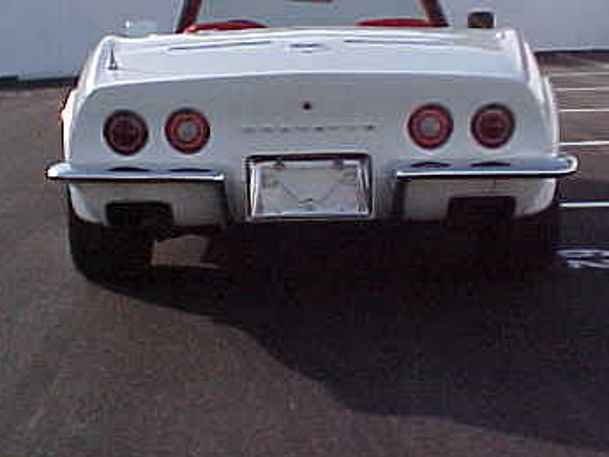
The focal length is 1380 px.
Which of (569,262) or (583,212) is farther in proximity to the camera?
(583,212)

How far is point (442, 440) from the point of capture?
3.79m

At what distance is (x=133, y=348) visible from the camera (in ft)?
15.8

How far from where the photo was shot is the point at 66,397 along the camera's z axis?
13.9ft

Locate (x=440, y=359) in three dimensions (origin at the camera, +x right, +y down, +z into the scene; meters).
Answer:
(0.45, 0.44, 4.62)

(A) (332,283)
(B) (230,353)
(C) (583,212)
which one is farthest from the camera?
(C) (583,212)

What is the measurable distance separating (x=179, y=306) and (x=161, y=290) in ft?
0.96

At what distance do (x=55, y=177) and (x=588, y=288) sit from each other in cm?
219

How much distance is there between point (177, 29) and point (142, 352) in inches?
99.2

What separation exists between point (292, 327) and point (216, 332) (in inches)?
11.2

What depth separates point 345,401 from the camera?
4170mm

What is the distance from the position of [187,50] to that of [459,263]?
159 centimetres

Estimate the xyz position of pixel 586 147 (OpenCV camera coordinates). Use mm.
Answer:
(2104, -605, 10334)

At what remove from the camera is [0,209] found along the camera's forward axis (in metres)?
8.12

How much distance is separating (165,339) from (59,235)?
7.62 feet

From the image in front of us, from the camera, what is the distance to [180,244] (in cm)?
674

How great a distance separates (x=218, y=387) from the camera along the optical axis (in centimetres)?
434

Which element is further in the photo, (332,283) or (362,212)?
(332,283)

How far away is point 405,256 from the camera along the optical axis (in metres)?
6.35

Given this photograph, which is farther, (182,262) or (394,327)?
(182,262)

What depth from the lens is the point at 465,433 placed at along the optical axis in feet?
12.6

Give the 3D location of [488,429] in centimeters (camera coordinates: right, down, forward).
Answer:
(51, 56, 387)

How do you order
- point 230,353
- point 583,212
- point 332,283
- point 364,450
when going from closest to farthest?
point 364,450, point 230,353, point 332,283, point 583,212
